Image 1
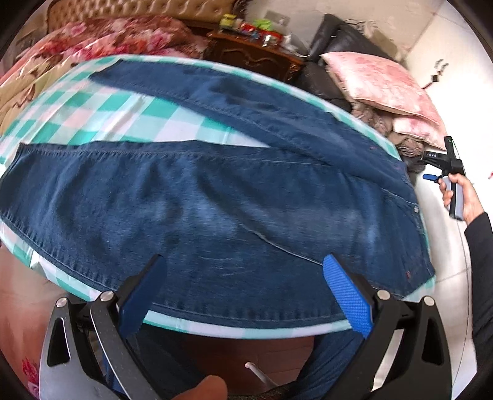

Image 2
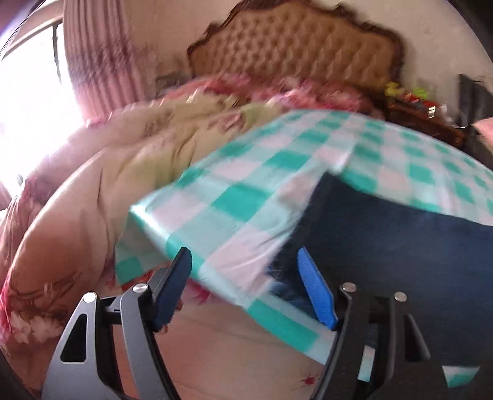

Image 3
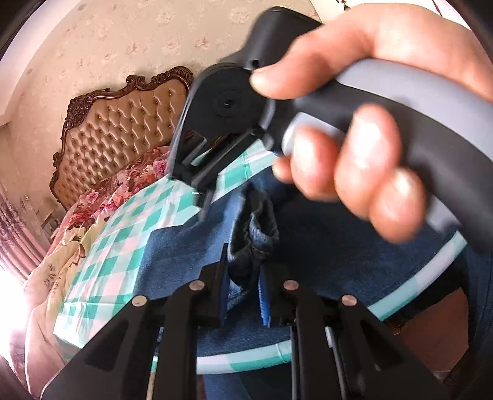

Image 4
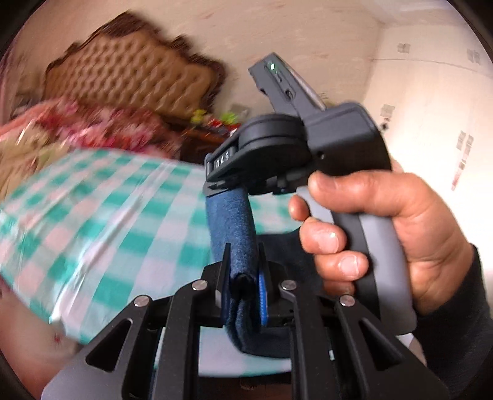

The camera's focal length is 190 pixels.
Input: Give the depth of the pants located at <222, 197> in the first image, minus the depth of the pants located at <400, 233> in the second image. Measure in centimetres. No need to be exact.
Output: 7 centimetres.
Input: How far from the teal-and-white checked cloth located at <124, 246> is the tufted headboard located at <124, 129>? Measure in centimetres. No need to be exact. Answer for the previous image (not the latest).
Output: 140 centimetres.
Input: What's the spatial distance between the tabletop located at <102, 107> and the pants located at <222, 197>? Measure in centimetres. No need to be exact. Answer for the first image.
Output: 31 centimetres.
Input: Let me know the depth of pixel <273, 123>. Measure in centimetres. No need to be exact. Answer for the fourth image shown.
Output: 9 centimetres.
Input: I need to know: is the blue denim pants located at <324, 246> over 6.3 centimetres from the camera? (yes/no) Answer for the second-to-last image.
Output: Yes.
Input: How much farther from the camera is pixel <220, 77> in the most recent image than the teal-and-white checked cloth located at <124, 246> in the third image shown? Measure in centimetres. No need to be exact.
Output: 88 centimetres.
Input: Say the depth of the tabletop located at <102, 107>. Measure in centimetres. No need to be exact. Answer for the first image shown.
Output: 25 centimetres.
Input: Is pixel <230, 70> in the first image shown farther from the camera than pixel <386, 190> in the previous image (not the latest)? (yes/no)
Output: Yes.
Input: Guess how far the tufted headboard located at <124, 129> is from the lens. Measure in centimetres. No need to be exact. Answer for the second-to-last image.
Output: 130 centimetres.
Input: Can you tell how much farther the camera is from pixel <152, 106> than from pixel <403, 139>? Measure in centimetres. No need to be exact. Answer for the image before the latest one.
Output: 121 centimetres.
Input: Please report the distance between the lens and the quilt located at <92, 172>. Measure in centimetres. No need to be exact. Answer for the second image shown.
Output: 29 centimetres.
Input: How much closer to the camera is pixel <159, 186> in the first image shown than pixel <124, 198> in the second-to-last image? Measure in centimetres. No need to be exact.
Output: 59 centimetres.
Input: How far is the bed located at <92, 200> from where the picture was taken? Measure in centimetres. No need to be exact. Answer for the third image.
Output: 121 centimetres.
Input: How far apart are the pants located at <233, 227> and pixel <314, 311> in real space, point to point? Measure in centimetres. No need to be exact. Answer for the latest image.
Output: 8 centimetres.
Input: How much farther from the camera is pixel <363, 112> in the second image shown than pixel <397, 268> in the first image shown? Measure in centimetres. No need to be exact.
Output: 56 centimetres.
